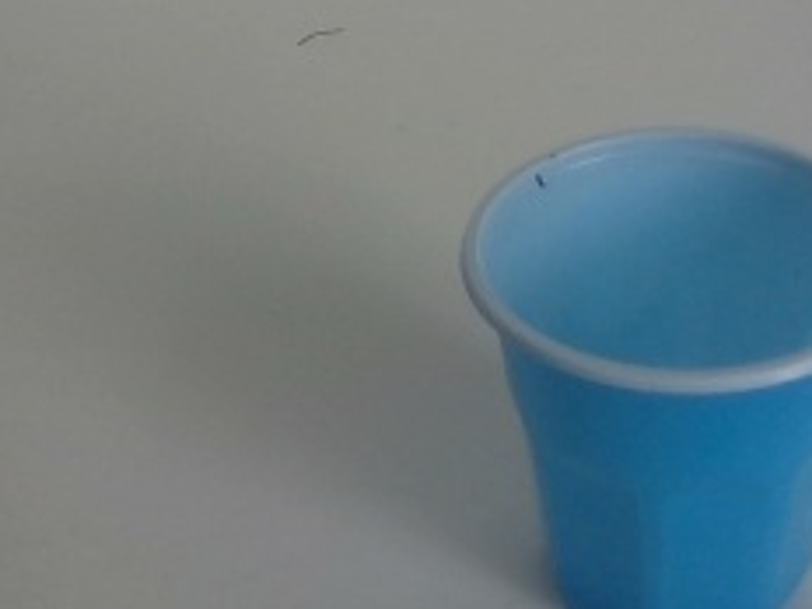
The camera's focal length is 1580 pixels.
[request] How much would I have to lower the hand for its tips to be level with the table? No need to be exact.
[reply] I'd estimate 140 millimeters.
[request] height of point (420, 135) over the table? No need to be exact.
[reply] Its height is 0 millimeters.
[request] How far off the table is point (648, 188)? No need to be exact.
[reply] Its height is 67 millimeters.
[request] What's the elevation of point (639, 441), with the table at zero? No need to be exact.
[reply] It's 59 millimeters up.
